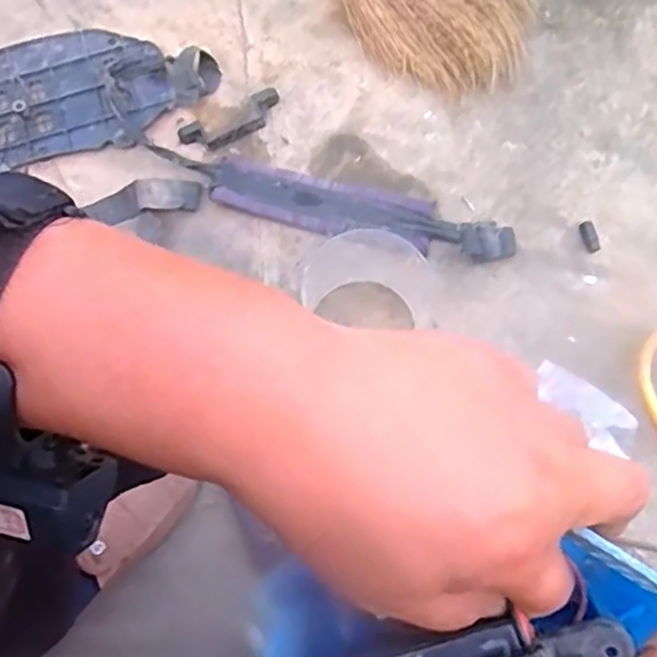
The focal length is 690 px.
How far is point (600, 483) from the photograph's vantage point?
0.230 m

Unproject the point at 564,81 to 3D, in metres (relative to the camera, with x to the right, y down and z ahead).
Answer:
(0.275, -0.289, 0.794)

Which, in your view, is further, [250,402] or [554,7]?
[554,7]

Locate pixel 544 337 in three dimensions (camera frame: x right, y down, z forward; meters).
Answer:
(0.229, 0.009, 0.728)

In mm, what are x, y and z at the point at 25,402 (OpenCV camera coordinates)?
(-85, 21, 192)

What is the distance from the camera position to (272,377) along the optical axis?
0.648 ft

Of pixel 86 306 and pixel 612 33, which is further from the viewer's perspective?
pixel 612 33

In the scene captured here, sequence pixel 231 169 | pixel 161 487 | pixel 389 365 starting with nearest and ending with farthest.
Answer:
pixel 389 365 → pixel 161 487 → pixel 231 169

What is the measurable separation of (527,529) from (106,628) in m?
0.585

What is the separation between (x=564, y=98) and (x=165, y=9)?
1.631 feet

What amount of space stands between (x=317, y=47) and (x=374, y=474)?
73.2cm

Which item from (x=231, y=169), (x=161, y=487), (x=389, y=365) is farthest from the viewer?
(x=231, y=169)

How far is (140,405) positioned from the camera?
0.190 meters

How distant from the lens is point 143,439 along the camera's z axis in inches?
7.62

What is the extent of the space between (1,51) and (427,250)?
0.576 metres

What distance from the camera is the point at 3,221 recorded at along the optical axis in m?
0.187

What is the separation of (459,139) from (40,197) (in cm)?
65.5

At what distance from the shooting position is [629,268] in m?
0.737

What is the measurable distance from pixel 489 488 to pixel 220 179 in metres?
0.618

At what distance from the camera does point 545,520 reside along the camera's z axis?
21.1cm

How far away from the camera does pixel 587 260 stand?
74.4 centimetres

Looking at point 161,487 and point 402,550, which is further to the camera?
point 161,487

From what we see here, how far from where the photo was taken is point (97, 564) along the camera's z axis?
623 mm
